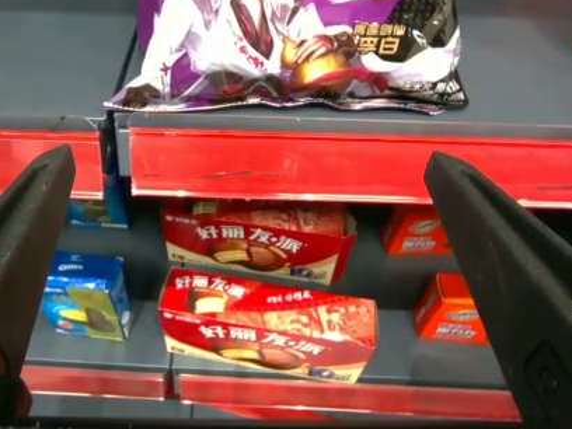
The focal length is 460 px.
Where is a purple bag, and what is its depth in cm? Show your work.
Position in the image: (299, 13)
Edges: (139, 18), (456, 18)
Size in pixels = 456 - 139 = 317 px
Actual size ≈ 15.5 cm
Depth = focal length * actual size / size in pixels = 460 * 15.5 / 317 = 22.5 cm
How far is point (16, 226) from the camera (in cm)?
8.9
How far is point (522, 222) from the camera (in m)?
0.09
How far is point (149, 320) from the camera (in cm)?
57.4
